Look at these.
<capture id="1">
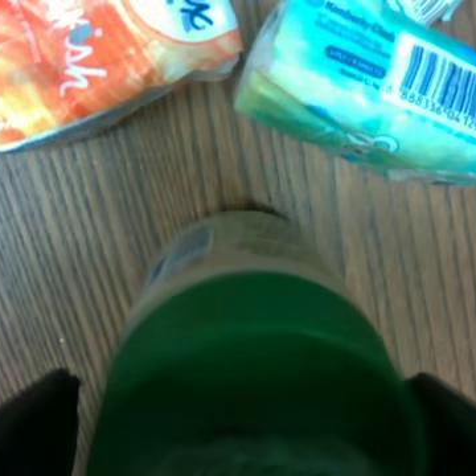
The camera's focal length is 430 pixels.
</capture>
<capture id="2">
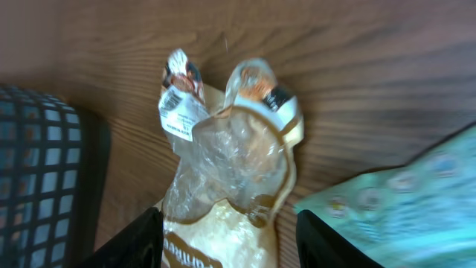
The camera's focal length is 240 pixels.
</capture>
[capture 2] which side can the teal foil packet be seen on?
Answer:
Right.
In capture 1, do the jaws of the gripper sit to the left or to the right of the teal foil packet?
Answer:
Left.
